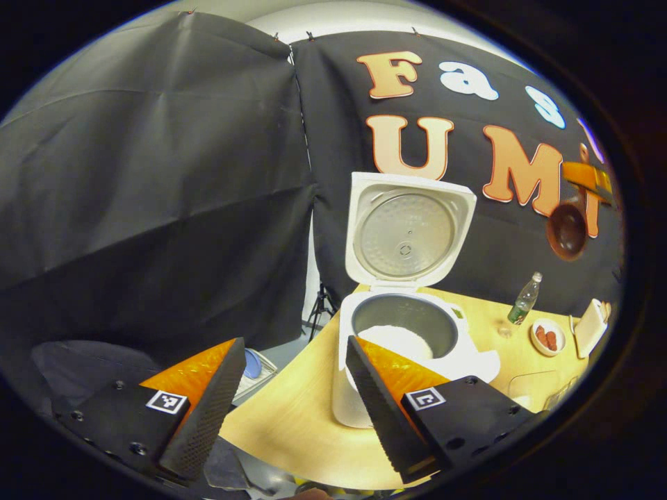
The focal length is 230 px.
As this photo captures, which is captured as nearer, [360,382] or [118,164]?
[360,382]

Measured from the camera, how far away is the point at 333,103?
79.0cm

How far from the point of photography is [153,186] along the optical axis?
0.339 metres

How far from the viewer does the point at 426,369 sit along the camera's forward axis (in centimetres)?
9.6

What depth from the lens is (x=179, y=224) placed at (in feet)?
1.411

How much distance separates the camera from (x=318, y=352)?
18.59 inches

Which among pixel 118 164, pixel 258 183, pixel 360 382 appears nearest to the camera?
pixel 360 382

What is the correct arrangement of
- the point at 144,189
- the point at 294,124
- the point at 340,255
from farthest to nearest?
1. the point at 340,255
2. the point at 294,124
3. the point at 144,189

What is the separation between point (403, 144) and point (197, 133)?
694 mm

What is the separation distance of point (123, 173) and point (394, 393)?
1.743ft

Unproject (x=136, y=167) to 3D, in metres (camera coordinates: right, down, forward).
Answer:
(-0.385, -0.202, 0.286)

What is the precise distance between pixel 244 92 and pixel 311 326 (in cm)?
153.6

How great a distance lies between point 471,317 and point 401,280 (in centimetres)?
37.3

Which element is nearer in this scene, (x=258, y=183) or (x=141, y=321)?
(x=141, y=321)

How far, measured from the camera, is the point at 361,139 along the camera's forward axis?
82.7 centimetres

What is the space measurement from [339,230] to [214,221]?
2.093 ft

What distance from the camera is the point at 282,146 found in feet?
2.479

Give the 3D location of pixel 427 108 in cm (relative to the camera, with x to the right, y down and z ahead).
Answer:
(38.3, -58.0, 60.6)

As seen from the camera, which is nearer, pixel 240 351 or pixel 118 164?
pixel 240 351

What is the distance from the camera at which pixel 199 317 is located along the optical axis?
568 millimetres

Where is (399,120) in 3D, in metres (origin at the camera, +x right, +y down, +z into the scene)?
(0.283, -0.554, 0.691)

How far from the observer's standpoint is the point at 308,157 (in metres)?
0.940

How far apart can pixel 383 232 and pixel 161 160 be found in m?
0.501
